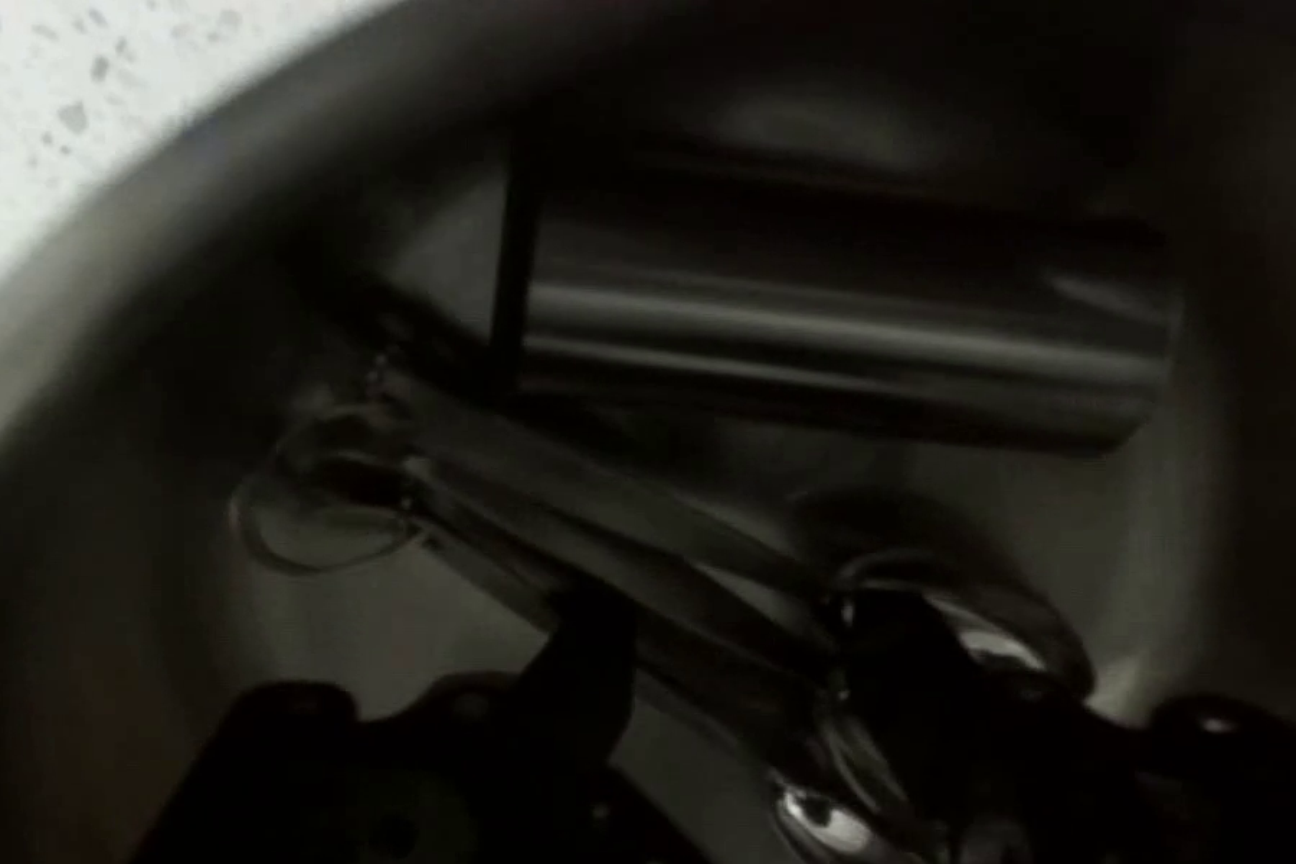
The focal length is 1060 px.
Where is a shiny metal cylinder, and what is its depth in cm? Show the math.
Pixel: (892, 318)
Endpoints: (524, 277), (1169, 348)
Size in pixels = sqrt((1169 - 524)^2 + (348 - 277)^2) = 649 px
Actual size ≈ 8.1 cm
Distance = focal length * actual size / size in pixels = 1060 * 8.1 / 649 = 13.2 cm
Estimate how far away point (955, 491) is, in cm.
17.2
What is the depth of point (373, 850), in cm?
11.5
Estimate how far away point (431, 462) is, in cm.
15.8
